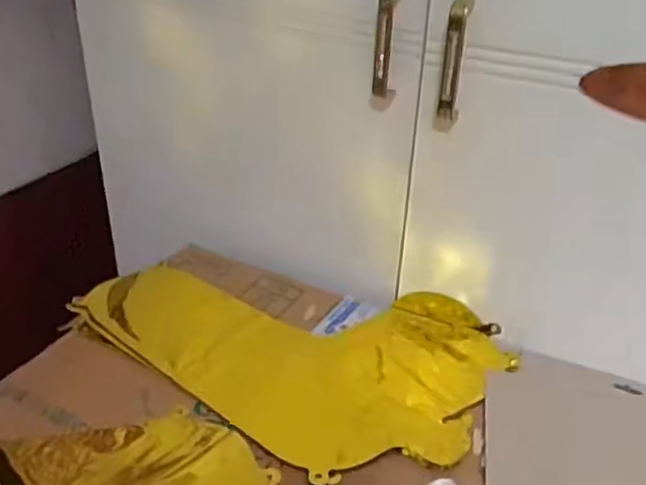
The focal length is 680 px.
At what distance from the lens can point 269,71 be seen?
2.999 ft

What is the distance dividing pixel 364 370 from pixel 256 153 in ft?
1.348

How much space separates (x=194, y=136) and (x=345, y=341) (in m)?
0.416

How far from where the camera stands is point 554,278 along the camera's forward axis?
71.4cm

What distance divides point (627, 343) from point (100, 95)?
72.1 centimetres

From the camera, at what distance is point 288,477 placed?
1.760 ft

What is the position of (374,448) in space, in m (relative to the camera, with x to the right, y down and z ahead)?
(0.042, 0.170, 0.561)

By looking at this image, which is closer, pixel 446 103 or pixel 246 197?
pixel 446 103

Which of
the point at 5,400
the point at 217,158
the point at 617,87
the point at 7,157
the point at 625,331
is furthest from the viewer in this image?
the point at 7,157

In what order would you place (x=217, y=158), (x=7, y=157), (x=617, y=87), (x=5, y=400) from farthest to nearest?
(x=7, y=157), (x=217, y=158), (x=5, y=400), (x=617, y=87)

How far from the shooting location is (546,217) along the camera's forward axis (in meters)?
0.714

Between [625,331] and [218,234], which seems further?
[218,234]

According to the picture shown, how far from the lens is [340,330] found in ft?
2.305

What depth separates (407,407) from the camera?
23.78 inches

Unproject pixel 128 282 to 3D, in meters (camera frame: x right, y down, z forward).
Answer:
(-0.223, 0.046, 0.776)

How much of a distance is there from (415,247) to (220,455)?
0.288m

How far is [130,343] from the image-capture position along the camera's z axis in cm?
68.0

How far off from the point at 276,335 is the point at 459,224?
222 mm

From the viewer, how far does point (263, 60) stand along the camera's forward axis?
912 mm

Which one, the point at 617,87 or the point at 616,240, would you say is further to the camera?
the point at 616,240

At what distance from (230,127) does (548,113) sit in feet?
1.412

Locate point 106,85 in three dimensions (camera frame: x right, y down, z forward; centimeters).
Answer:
(-29.4, -21.3, 91.6)

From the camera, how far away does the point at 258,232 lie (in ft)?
3.183
